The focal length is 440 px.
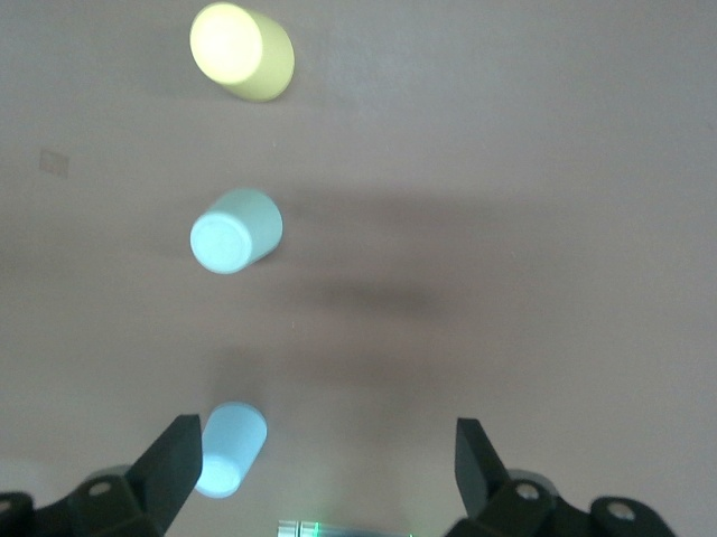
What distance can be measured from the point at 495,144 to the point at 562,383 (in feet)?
0.945

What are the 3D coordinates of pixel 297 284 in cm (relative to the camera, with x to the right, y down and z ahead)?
(-7.1, 1.6, 48.0)

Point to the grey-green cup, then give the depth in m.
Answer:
[232, 232], 0.375 m

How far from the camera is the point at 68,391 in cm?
53.8

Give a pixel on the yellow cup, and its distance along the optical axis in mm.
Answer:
[242,50], 331 mm

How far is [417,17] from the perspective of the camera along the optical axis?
39.1 cm

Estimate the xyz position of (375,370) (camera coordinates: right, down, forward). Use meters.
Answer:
(0.017, 0.118, 0.510)

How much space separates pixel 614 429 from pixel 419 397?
0.793 feet

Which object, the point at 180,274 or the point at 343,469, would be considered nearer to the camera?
the point at 180,274

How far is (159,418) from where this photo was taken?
0.546m

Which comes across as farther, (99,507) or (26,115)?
(26,115)

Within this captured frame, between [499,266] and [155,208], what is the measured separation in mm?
372

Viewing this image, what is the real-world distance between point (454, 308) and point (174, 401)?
1.184ft

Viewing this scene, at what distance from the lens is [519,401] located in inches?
20.30

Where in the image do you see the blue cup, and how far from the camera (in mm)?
[230,448], 465 mm

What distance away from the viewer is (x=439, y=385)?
1.682ft

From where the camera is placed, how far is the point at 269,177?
0.444m

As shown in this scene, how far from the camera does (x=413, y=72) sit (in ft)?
1.333

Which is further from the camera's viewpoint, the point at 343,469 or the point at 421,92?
the point at 343,469

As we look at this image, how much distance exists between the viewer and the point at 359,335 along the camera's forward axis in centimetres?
49.6
